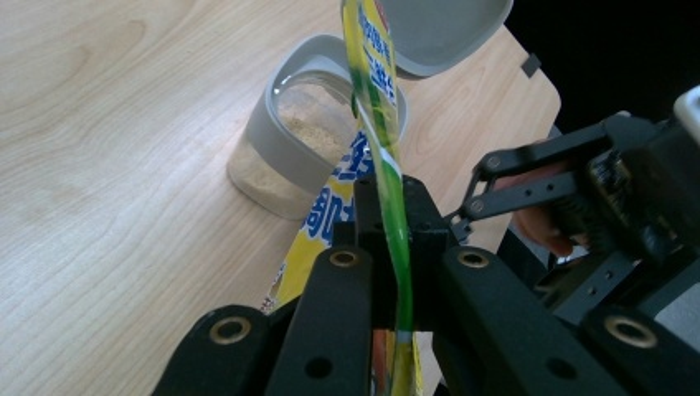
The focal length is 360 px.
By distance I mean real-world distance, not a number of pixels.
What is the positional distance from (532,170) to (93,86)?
0.866 ft

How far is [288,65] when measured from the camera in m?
0.184

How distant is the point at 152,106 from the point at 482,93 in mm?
342

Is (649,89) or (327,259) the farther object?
(649,89)

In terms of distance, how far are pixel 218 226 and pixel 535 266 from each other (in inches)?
13.42

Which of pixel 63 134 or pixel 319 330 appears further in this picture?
pixel 63 134

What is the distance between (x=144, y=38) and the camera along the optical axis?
0.251 m

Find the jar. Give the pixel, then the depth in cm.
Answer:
[291, 149], 17.7 cm

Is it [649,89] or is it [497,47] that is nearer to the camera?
[497,47]

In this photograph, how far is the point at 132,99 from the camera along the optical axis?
0.237 meters

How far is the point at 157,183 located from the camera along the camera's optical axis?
0.230m

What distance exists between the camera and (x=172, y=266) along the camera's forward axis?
222 millimetres

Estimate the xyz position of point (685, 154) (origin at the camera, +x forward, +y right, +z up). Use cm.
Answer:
(12.7, 12.0, 1.6)

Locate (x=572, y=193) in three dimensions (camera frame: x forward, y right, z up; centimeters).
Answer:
(15.6, 9.7, 0.2)

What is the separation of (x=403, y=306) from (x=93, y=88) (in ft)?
0.817

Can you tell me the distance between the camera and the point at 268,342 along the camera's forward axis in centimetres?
5.9

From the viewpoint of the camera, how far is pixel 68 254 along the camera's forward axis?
0.199m

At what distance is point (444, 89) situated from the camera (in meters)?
0.386
